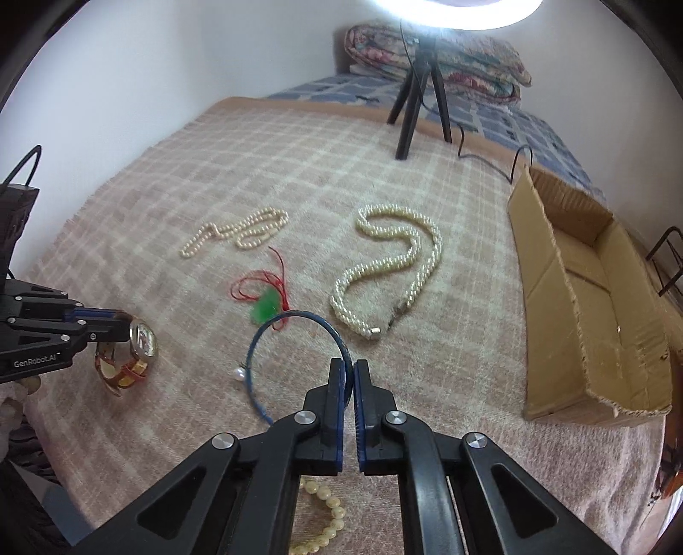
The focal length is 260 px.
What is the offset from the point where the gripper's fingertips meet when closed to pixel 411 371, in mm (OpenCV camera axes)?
(42, 11, 31)

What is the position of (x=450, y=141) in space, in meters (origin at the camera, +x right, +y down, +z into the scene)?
(0.181, -0.264, 0.363)

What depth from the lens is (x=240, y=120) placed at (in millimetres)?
405

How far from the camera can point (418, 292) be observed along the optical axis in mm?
191

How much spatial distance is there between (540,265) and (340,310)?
161mm

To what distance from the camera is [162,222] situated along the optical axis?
23.7cm

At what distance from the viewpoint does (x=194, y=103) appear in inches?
16.22

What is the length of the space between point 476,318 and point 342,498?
155 millimetres

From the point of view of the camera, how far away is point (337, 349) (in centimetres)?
16.8

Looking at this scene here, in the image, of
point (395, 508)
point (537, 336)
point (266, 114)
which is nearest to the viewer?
point (395, 508)

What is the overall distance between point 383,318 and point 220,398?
0.403 feet

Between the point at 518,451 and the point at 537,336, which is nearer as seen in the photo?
the point at 518,451

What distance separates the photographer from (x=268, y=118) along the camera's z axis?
0.398 m

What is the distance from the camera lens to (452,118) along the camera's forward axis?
51.6 cm

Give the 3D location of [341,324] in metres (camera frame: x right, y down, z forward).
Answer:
(-0.001, 0.019, 0.179)

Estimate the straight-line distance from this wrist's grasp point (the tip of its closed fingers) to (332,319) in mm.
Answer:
56

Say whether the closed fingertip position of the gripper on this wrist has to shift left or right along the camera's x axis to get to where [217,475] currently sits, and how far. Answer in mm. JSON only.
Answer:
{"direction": "left", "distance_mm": 31}

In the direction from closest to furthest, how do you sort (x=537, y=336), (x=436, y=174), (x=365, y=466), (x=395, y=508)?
1. (x=365, y=466)
2. (x=395, y=508)
3. (x=537, y=336)
4. (x=436, y=174)

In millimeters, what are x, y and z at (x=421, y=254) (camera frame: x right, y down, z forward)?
(67, -36, 216)

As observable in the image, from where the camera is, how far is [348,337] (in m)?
0.173

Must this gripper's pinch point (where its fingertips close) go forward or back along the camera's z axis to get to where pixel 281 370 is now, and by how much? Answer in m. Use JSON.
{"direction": "forward", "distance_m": 0.029}

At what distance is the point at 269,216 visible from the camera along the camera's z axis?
0.780 feet

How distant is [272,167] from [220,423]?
0.285 metres

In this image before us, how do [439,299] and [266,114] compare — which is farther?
[266,114]

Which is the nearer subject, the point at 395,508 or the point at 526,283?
the point at 395,508

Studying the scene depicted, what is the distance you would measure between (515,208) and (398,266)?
163mm

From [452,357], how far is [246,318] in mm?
145
